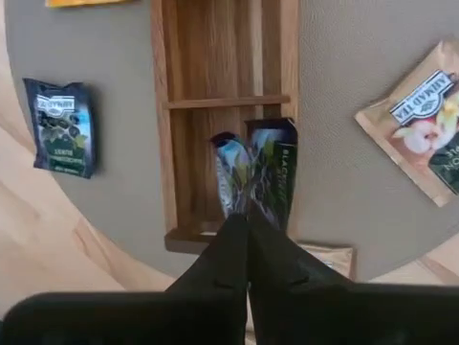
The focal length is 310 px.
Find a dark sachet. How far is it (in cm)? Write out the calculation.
Pixel: (60, 114)
Endpoints: (56, 85), (67, 173)
Size in pixels = √((67 - 56)² + (173 - 85)²) = 89 px
Actual size ≈ 7.0 cm
Distance = focal length × actual size / size in pixels = 310 × 7.0 / 89 = 24.4 cm
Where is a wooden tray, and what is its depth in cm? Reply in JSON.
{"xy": [224, 39], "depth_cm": 19.7}
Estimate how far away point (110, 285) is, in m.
0.28
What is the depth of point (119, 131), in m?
0.24
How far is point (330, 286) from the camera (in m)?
0.06
